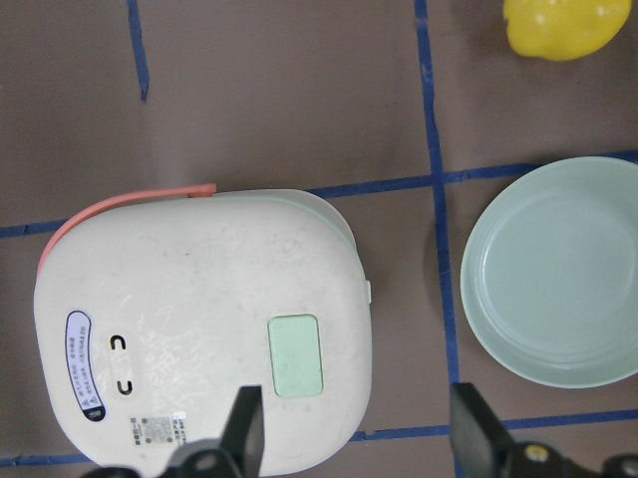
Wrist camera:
What is the true length of the button, not its size in pixels? ~46 mm
